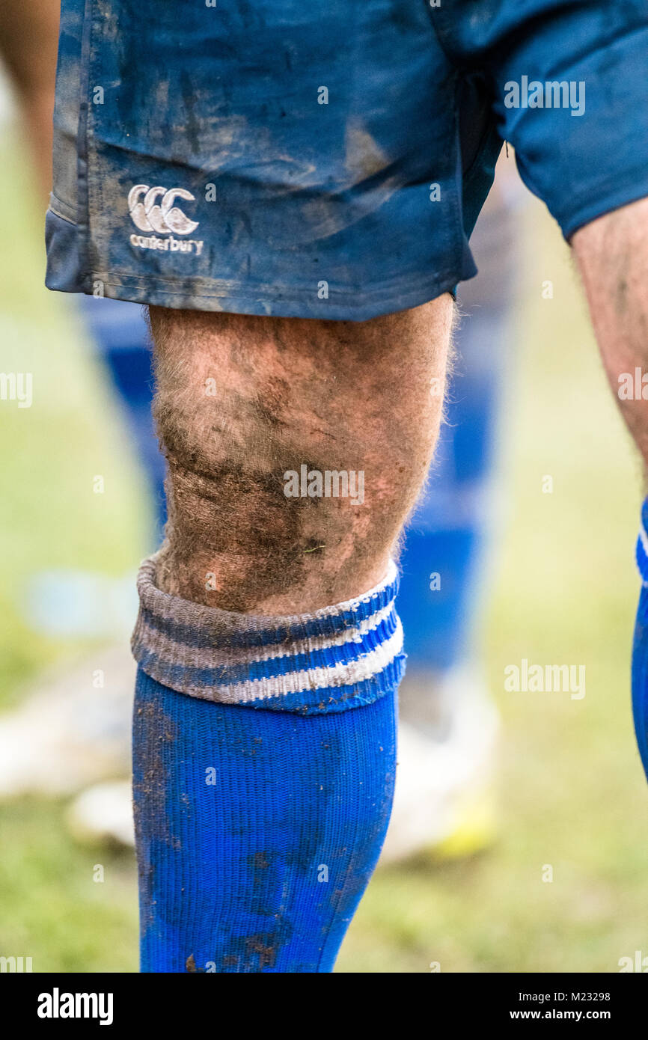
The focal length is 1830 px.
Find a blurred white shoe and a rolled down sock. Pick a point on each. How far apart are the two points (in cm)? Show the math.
Blurred white shoe: at (443, 768), depth ≈ 137.1 cm
Rolled down sock: at (258, 777), depth ≈ 89.5 cm
Gap in the image plane ≈ 13.6 cm
Depth gap = 137.1 - 89.5 = 47.6 cm
Straight-line distance = √(gap in the image plane² + depth gap²) = √(13.6² + 47.6²) = 49.5 cm
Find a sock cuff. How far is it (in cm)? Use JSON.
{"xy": [272, 650], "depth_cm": 89.0}
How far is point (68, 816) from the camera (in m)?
1.340
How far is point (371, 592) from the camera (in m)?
0.915
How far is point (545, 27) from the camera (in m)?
0.755
